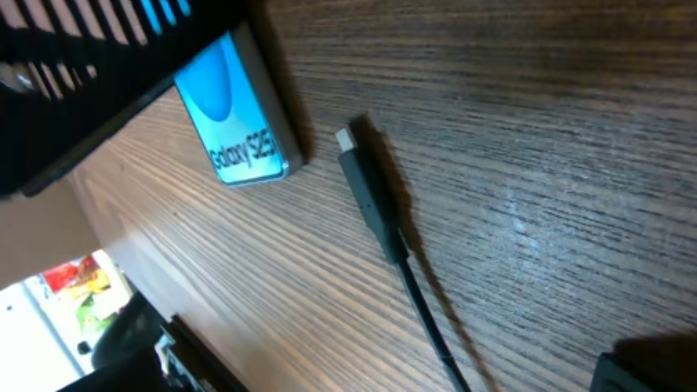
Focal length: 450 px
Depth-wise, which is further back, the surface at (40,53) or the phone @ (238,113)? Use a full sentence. Of the surface at (40,53) and the phone @ (238,113), the camera is farther from the phone @ (238,113).
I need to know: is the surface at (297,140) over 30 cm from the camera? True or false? False
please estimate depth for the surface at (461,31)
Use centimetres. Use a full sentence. The photo places the surface at (461,31) at a depth of 8.7 cm.
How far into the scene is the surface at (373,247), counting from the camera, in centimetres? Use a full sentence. The surface at (373,247) lies at roughly 14.4 cm from the camera.
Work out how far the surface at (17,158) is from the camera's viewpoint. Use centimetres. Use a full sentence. The range from the camera to the surface at (17,158) is 9.1 cm.
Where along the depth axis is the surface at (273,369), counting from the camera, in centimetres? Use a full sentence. The distance between the camera and the surface at (273,369) comes out to 29.9 cm.
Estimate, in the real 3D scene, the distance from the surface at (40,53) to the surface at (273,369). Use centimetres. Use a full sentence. The distance separating the surface at (40,53) and the surface at (273,369) is roughly 24.8 cm.
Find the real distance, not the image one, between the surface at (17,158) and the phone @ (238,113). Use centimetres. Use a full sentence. Taking depth into account, the surface at (17,158) and the phone @ (238,113) are 7.1 cm apart.
